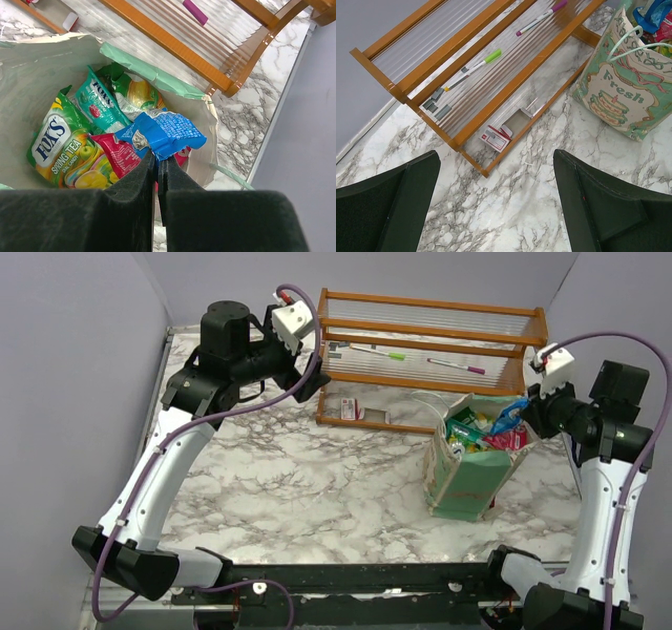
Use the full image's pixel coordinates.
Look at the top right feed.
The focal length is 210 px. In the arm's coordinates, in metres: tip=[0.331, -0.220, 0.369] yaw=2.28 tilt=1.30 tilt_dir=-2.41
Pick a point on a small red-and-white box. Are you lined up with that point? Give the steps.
Small red-and-white box: pixel (495, 139)
Where the gripper would land if it went straight down: (518, 200)
Offset right in the picture: about -0.049 m
Offset up in the picture: about 0.140 m
Picture right, in the arm's axes = (cos(yaw), sin(yaw)) = (cos(2.28), sin(2.28)) = (-0.651, 0.759)
Picture up, in the arm's axes = (-sin(yaw), cos(yaw)) = (-0.759, -0.651)
Move = offset right * picture right + offset up * picture up = -0.049 * (-0.651, 0.759) + 0.140 * (-0.759, -0.651) = (-0.074, -0.128) m
Goal = tip + move = (0.331, -0.220) + (-0.074, -0.128) = (0.257, -0.348) m
Length of the move = sqrt((-0.074)^2 + (-0.128)^2) = 0.148 m
Lined up (within 0.02 m)? 0.148 >= 0.02, so no
